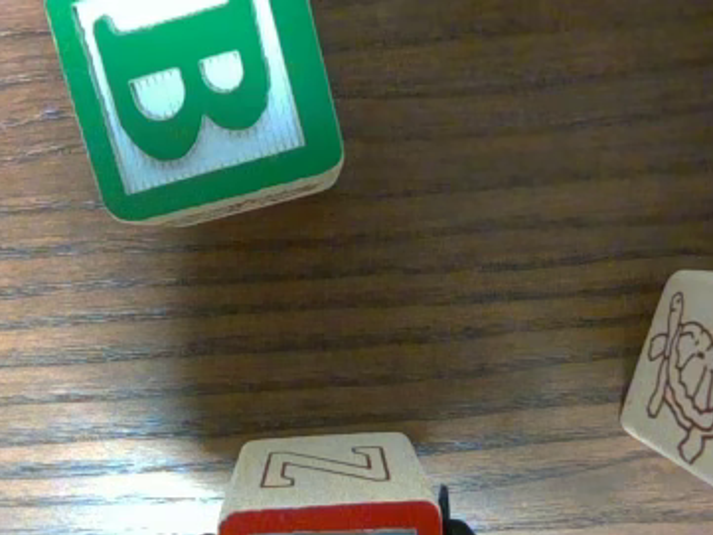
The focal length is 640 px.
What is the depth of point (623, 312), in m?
0.110
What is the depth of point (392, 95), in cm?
10.4
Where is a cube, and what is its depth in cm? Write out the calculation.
Location: (194, 72)
Edges: (80, 121), (322, 65)
Apparent size = sqrt((322 - 80)^2 + (121 - 65)^2) = 248 px
Physical size ≈ 3.0 cm
Depth = focal length * physical size / apparent size = 640 * 3.0 / 248 = 7.7 cm
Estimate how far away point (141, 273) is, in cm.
10.9
